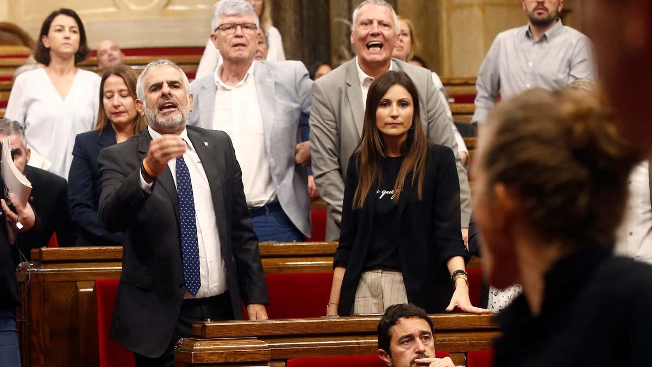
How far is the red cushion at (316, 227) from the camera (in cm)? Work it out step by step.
Endpoints: (318, 209), (316, 241)
Actual size: about 15.9 cm
Apparent size = sqrt((318 - 316)^2 + (241 - 209)^2) = 32 px
Focal length: about 1930 px
Distance from the camera = focal length * actual size / apparent size = 1930 * 15.9 / 32 = 959.0 cm
